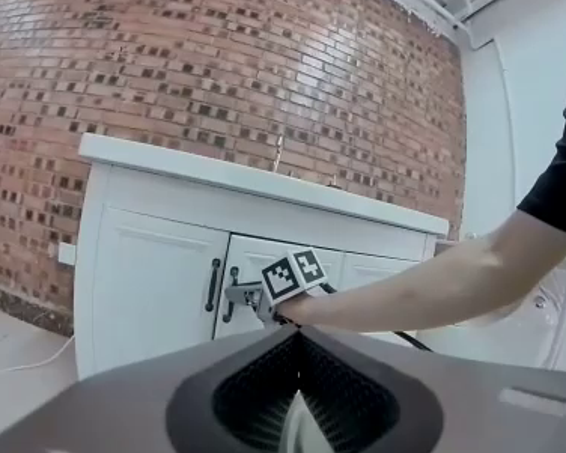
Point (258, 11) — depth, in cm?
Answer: 93.3 cm.
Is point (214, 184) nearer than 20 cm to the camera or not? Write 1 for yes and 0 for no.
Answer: 0
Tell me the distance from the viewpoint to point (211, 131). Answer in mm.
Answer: 924 mm.
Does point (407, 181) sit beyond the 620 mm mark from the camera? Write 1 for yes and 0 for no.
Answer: 1
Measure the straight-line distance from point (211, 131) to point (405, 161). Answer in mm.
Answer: 1066 mm.
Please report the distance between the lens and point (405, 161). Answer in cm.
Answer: 119.3 cm.
